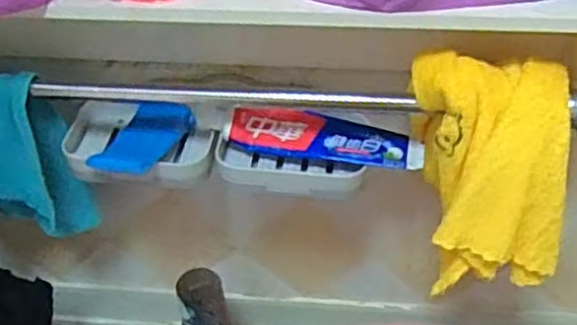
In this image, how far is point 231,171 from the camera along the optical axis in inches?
22.47

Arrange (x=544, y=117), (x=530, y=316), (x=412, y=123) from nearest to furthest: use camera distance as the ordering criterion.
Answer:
(x=544, y=117)
(x=412, y=123)
(x=530, y=316)

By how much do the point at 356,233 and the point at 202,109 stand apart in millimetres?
242

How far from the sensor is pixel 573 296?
0.758 meters

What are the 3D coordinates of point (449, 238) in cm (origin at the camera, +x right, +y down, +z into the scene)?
(12.1, 5.7, 51.4)

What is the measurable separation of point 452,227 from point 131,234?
411 mm

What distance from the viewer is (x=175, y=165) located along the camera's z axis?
0.578 m

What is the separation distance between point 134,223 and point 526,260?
0.441 meters

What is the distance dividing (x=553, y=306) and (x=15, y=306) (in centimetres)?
57.1

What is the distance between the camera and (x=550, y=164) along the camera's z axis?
484 mm

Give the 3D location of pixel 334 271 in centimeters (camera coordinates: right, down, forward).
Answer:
(5.3, 12.6, 79.3)

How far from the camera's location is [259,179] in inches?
22.53

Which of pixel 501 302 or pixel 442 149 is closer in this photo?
pixel 442 149

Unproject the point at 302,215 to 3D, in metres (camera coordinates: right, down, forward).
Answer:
(0.016, 0.058, 0.748)

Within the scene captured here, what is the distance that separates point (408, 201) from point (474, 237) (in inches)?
8.61

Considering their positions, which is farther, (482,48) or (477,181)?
(482,48)

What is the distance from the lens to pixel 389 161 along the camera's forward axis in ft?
1.831

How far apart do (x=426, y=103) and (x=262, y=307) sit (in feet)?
1.321

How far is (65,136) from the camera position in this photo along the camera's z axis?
0.597 m

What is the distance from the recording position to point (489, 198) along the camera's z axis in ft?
1.624

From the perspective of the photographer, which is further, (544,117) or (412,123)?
(412,123)

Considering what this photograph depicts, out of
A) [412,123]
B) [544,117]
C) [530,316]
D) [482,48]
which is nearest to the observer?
[544,117]

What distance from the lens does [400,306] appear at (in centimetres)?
79.7
